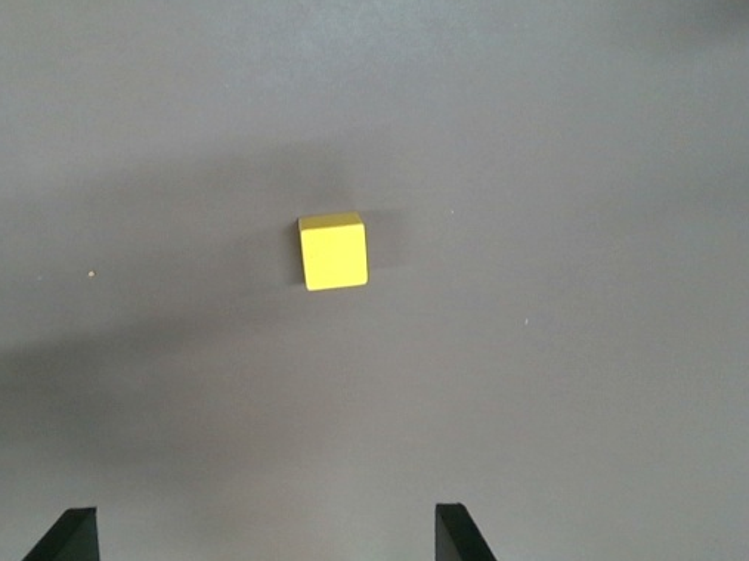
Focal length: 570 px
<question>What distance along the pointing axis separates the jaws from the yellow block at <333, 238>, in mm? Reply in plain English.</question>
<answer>Projected onto the approach axis, the distance from the fingertips to the yellow block at <333, 238> comes to 291 mm.</answer>
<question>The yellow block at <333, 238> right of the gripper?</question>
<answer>Yep</answer>
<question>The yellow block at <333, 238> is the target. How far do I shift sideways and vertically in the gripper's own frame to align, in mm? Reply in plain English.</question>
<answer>To center the yellow block at <333, 238> on the tool axis, the gripper moves 35 mm to the right and 80 mm up.</answer>
